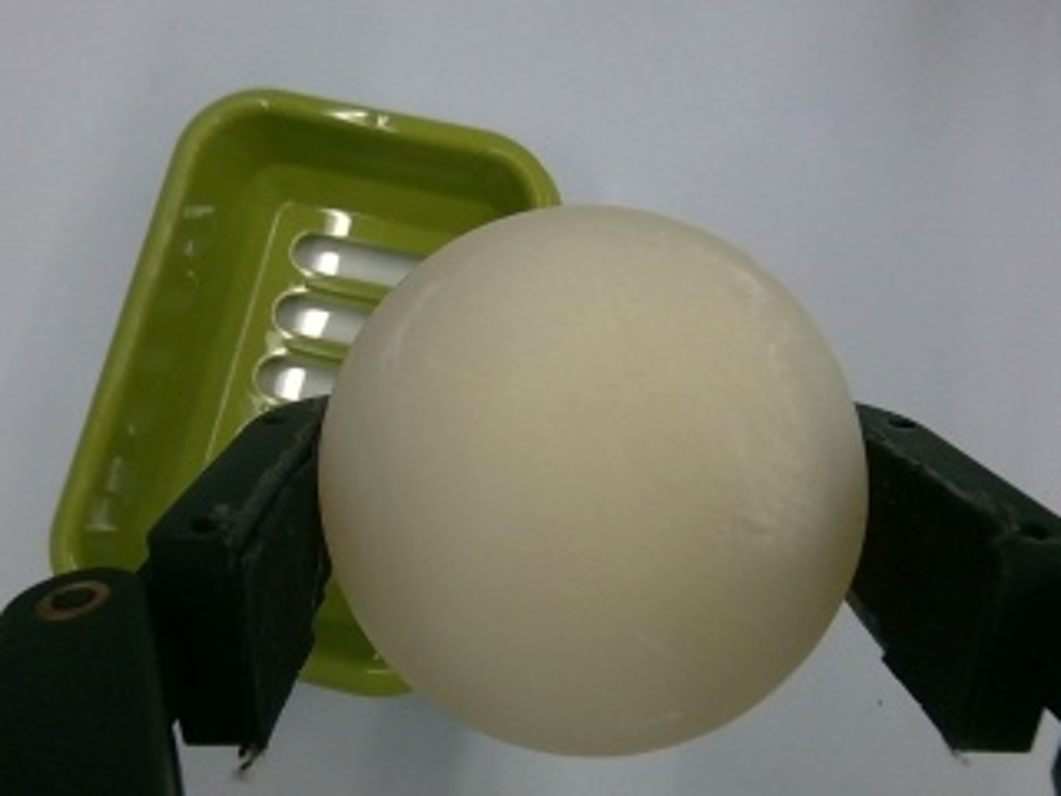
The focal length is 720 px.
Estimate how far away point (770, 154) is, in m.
0.208
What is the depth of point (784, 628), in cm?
7.7
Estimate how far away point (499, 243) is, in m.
0.081
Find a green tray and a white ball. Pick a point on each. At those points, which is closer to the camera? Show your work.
Green tray: pixel (319, 190), depth: about 19.2 cm
White ball: pixel (595, 456), depth: about 7.6 cm
Comparison: 7.6 < 19.2
Answer: white ball
